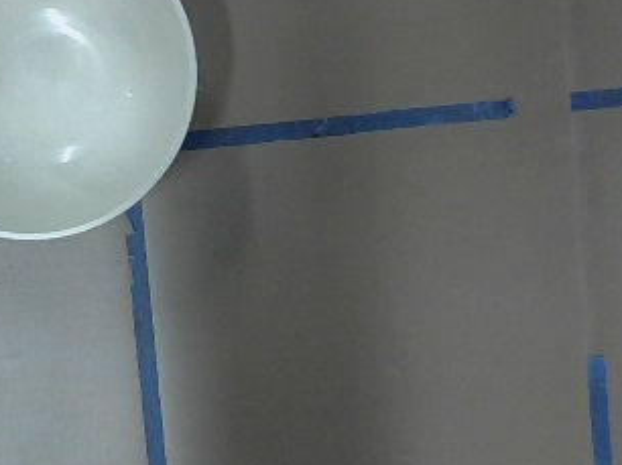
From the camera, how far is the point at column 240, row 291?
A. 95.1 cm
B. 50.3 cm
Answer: B. 50.3 cm
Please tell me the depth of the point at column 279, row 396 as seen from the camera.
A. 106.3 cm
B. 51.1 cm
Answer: B. 51.1 cm
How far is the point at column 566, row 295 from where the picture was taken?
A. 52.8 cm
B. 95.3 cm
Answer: A. 52.8 cm
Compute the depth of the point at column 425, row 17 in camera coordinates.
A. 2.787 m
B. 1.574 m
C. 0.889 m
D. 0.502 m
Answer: D. 0.502 m
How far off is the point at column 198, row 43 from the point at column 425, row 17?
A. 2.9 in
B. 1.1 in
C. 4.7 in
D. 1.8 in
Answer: C. 4.7 in
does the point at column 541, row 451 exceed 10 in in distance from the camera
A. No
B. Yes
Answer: B. Yes
